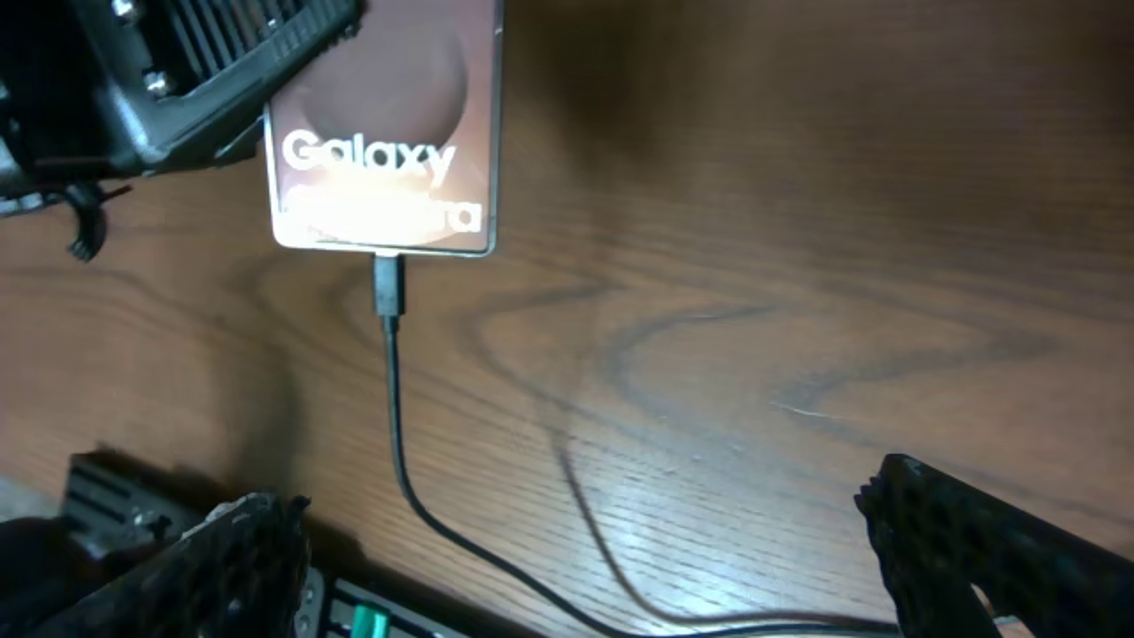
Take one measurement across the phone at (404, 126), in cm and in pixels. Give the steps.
Actual size ≈ 7.8 cm
Edge pixels: (266, 124), (498, 128)
Size in the image = √((498 - 266)² + (128 - 124)²) = 232 px
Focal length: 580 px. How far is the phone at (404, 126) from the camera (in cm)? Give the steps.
Distance from the camera = focal length · actual size / size in the image = 580 · 7.8 / 232 = 19.5 cm
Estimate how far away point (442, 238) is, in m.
0.20
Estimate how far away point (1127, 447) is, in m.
0.23
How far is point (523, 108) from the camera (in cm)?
35.8
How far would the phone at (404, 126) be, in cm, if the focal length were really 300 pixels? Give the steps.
Distance from the camera = focal length · actual size / size in the image = 300 · 7.8 / 232 = 10.1 cm
